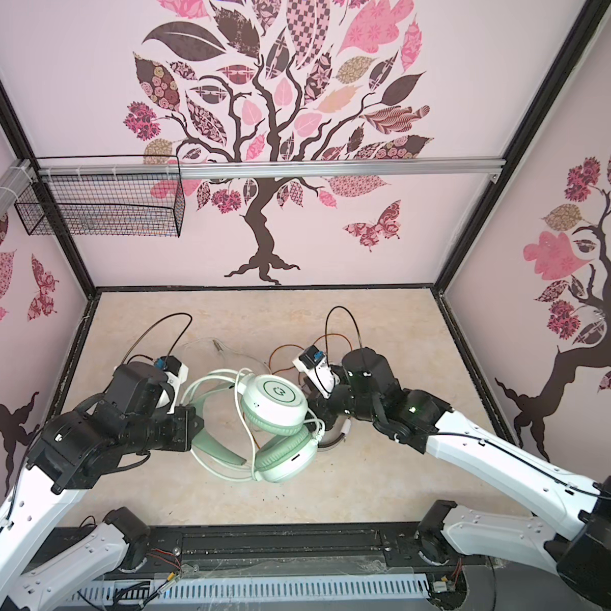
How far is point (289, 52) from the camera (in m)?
0.763
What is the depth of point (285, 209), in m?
1.062
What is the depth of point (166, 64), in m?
0.775
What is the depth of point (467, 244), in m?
1.111
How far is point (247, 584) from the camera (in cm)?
72.3
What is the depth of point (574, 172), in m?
0.766
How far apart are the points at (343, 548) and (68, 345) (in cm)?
94.0
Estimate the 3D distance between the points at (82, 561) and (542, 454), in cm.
99.5
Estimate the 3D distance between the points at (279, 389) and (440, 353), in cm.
72.2
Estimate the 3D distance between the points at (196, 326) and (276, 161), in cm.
51.9
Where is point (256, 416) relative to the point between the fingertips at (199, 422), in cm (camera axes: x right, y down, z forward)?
10.0, -4.7, -14.4
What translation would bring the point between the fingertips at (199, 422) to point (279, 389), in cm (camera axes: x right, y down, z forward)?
13.5, -7.9, -10.7
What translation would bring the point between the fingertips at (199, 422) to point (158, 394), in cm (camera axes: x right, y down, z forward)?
-3.2, -8.4, -17.4
